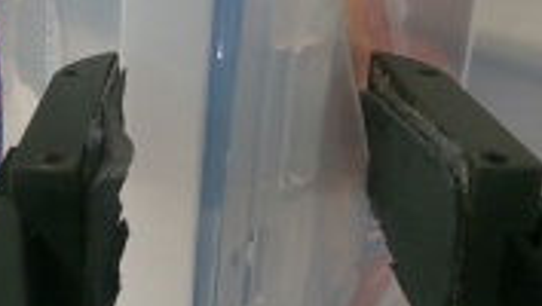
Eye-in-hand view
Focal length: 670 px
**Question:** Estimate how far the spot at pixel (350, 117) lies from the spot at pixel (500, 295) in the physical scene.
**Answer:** 31 millimetres

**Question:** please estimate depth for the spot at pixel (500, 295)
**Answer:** 79 millimetres

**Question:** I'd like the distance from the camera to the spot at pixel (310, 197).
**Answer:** 95 millimetres

